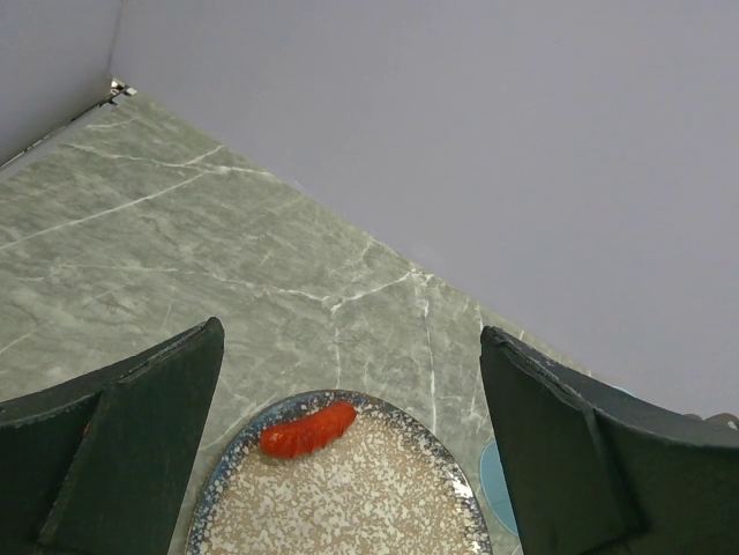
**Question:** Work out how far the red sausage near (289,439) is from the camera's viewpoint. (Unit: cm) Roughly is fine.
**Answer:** It's 35 cm away.

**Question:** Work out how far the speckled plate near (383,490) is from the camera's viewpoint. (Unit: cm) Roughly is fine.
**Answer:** It's 40 cm away.

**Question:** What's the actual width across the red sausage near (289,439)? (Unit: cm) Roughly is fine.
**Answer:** My estimate is 3 cm.

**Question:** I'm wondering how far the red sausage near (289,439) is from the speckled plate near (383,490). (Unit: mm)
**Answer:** 110 mm or so.

